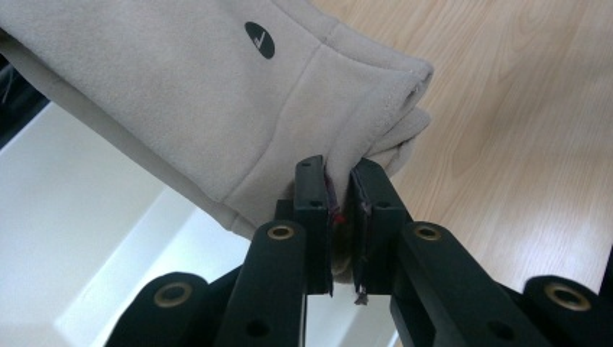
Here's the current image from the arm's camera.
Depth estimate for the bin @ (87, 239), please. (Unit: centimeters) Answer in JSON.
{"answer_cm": 30}
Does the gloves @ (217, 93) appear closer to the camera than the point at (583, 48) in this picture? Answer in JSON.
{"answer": true}
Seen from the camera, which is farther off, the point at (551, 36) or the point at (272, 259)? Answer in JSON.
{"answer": "point at (551, 36)"}
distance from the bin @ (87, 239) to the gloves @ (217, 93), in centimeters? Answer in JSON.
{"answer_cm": 26}
